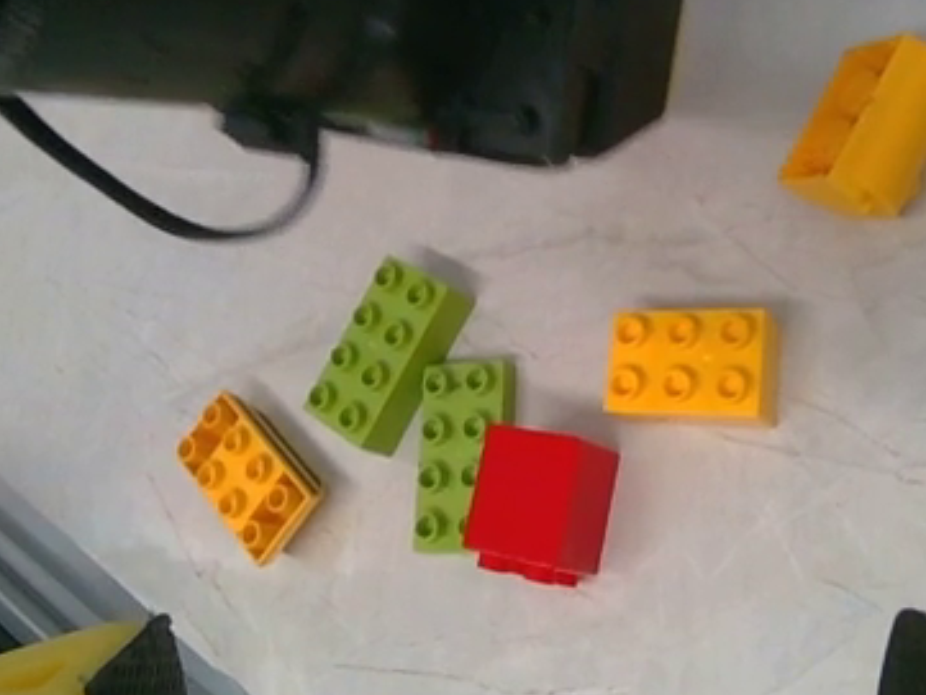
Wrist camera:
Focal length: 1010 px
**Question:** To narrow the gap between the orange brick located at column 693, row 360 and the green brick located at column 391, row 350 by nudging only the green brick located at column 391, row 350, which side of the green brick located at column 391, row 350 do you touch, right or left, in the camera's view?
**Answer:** left

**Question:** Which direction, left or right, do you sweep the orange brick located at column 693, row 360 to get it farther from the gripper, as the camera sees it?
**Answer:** right

